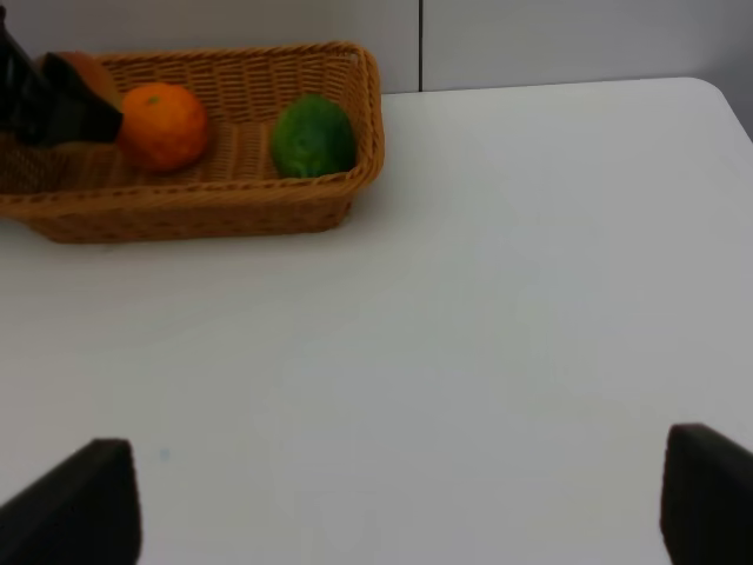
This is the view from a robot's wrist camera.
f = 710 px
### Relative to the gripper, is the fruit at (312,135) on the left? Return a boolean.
True

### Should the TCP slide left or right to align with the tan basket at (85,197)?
Left

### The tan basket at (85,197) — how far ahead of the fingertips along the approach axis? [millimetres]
367 millimetres

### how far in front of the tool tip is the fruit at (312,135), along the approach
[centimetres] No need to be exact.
41 centimetres

